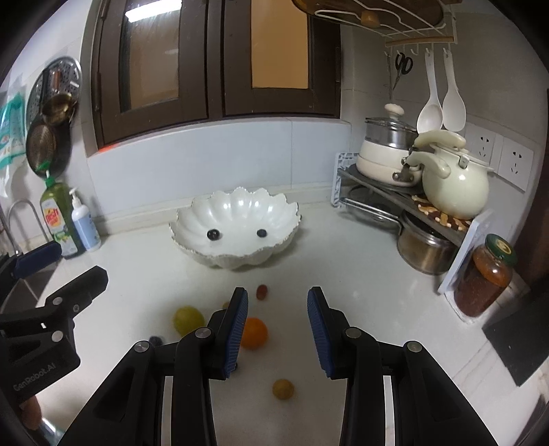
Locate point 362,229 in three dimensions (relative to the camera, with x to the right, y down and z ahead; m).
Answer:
(0.222, -0.019, 0.525)

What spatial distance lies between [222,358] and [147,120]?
0.64 meters

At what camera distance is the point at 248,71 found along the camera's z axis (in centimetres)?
45.1

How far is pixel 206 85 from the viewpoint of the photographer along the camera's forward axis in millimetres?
451

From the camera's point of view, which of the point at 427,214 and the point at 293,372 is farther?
the point at 427,214

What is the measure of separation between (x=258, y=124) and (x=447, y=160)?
17.51 inches

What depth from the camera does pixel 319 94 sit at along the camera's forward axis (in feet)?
1.75

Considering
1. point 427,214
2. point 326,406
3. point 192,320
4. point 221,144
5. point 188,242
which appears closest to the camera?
point 326,406

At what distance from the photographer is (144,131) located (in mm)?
465

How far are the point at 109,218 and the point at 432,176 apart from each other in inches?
32.99

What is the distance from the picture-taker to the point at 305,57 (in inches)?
18.49

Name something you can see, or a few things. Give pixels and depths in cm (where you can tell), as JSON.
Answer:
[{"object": "kettle", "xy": [453, 185], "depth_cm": 27.3}, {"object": "sauce jar", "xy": [484, 274]}, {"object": "white shell-shaped bowl", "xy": [236, 212], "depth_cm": 55.1}, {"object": "corner rack", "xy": [404, 198], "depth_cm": 38.4}, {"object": "yellow fruit", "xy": [283, 389], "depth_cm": 20.1}, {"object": "red tomato", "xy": [263, 292], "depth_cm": 34.4}]

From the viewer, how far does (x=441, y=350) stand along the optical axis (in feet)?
0.75

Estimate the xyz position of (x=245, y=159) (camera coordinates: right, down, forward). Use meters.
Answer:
(-0.086, -0.205, 0.536)

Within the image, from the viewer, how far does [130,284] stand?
357 mm

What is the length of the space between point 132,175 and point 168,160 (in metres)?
0.12

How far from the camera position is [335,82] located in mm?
515

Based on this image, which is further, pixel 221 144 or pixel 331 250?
pixel 221 144
